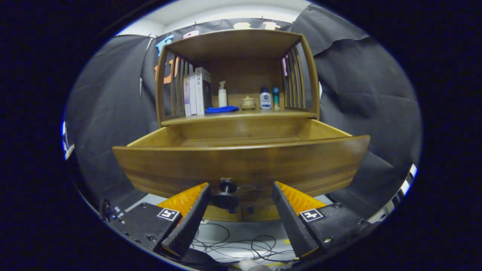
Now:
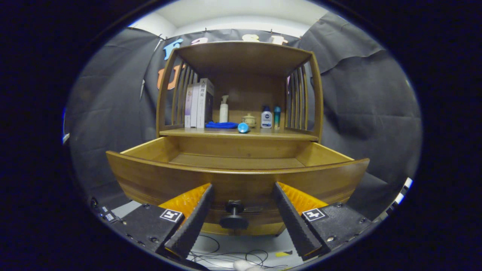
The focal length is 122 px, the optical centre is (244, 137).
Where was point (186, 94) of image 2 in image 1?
[183, 84]
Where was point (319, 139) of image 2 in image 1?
[317, 116]
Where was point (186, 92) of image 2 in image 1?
[183, 83]
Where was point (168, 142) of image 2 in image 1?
[171, 131]
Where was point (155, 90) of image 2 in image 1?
[153, 86]
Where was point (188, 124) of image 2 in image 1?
[188, 112]
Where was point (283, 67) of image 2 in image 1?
[276, 50]
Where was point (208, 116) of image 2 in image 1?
[207, 103]
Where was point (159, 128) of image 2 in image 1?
[160, 119]
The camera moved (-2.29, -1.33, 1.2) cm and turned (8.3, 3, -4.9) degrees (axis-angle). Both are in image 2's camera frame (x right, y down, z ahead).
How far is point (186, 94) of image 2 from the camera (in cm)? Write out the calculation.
Same point in image 1: (183, 84)
Lens distortion: too large to triangulate
Depth ~ 49.5 cm
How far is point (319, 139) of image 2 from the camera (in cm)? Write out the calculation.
Same point in image 1: (317, 116)
Lens distortion: too large to triangulate
Depth ~ 33.6 cm
